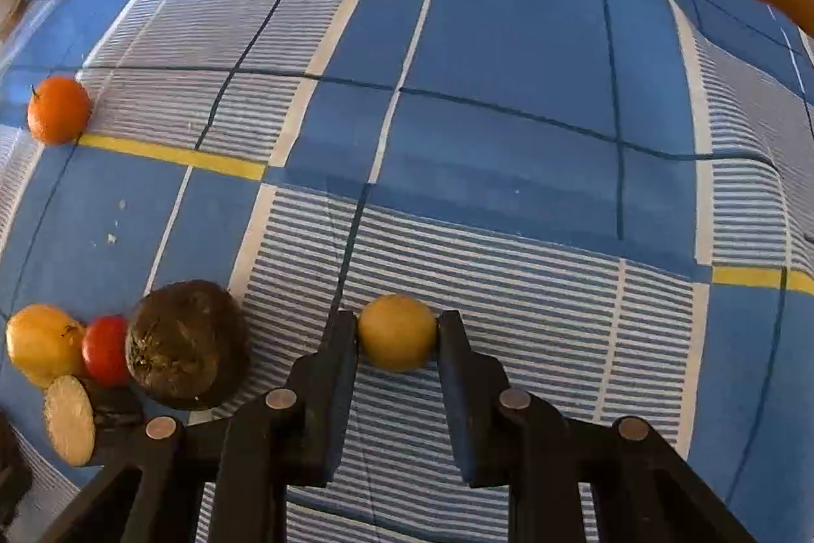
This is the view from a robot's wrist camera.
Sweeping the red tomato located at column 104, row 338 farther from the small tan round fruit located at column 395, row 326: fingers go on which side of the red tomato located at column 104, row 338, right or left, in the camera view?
Right
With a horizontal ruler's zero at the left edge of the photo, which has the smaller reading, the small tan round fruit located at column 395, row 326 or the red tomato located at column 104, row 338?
The red tomato
